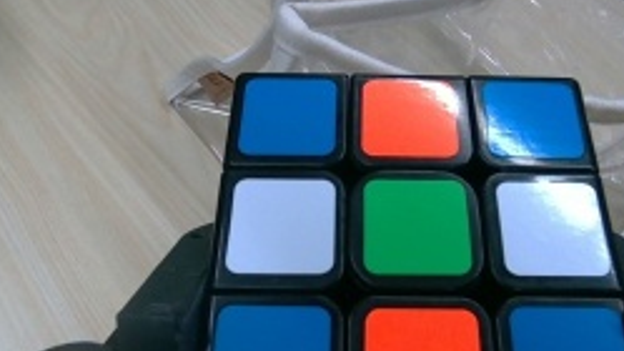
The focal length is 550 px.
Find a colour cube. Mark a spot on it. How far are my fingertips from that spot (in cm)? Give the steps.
Where the fingertips would meet: at (393, 252), depth ≈ 11.2 cm
Colour cube: at (414, 339), depth ≈ 7.1 cm
Forward = object depth - fingertip depth = 7.1 - 11.2 = -4.1 cm
Right of the fingertips ≈ 0.0 cm
Down from the fingertips ≈ 0.9 cm
Total distance = sqrt(forward^2 + right^2 + down^2) = sqrt((-4.1)^2 + 0.0^2 + 0.9^2) = 4.2 cm
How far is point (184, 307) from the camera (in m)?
0.070
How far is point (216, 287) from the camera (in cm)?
7.5
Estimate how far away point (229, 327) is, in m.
0.072
